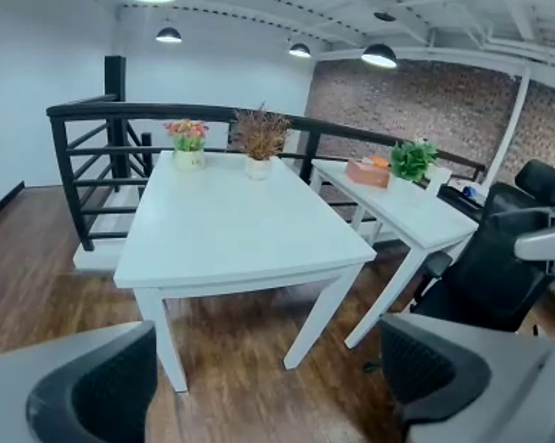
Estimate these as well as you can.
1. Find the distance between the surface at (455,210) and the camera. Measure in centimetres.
105 centimetres.
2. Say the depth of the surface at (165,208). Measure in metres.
0.56 metres.
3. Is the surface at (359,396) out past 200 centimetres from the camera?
No.
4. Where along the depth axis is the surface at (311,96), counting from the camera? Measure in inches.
252 inches.
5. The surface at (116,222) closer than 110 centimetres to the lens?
No.
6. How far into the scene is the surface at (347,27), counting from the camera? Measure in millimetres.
4107 millimetres.
